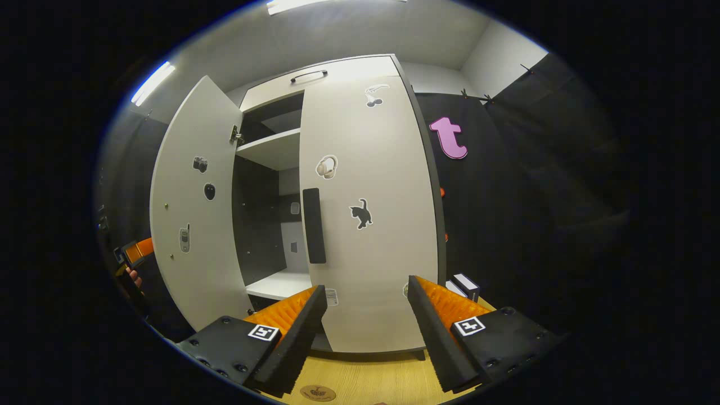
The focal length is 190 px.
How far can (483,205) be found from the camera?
743 mm

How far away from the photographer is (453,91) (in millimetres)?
894

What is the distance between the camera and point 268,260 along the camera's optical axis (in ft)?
1.796

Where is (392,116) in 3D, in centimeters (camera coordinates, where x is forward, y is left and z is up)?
(32.8, -6.7, 21.4)

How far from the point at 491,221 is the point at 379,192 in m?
0.755

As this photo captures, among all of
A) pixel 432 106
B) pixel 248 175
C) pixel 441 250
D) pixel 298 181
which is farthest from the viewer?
pixel 432 106

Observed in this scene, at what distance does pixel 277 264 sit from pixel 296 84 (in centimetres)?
70.1

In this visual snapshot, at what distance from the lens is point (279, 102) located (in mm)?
410

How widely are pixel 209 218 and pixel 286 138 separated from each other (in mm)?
297

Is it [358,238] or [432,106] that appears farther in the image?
[432,106]

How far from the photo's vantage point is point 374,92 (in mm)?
339

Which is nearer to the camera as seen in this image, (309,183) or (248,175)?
(309,183)

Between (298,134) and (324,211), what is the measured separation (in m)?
0.235

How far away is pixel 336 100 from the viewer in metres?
0.350

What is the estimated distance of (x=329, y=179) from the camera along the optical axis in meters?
0.334

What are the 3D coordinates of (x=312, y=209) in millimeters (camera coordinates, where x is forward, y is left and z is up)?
(303, 82, -5)

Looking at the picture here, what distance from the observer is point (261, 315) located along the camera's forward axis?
0.269 ft

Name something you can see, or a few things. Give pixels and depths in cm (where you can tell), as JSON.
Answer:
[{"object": "small dark box", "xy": [466, 284], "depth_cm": 45.5}, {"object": "wooden table", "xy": [365, 385]}]
